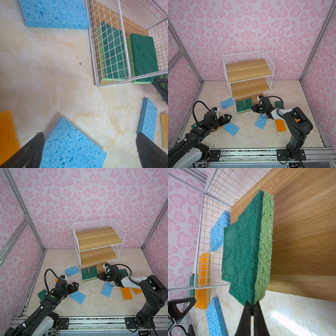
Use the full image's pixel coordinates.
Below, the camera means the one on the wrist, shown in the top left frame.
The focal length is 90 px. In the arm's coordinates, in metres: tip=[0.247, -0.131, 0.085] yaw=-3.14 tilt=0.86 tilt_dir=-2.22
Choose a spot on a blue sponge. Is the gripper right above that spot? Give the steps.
Blue sponge: at (72, 147)
Going straight down, the gripper lands at: (64, 125)
Gap right in the image ≈ 0.014 m
Gap up in the image ≈ -0.032 m
Image right, in the arm's axes = (cos(yaw), sin(yaw)) = (cos(-3.14), sin(-3.14)) = (-1.000, -0.002)
Image up, in the arm's axes = (-sin(yaw), cos(yaw)) = (0.002, -1.000)
Move = gap right × image right + gap up × image up = 0.014 × (-1.000, -0.002) + (-0.032) × (0.002, -1.000) = (-0.014, 0.032) m
Goal = tip + move = (0.247, -0.131) + (-0.014, 0.032) = (0.233, -0.099) m
Distance to move = √((-0.014)² + 0.032²) = 0.035 m
Lined up (within 0.02 m)? 0.035 ≥ 0.02, so no
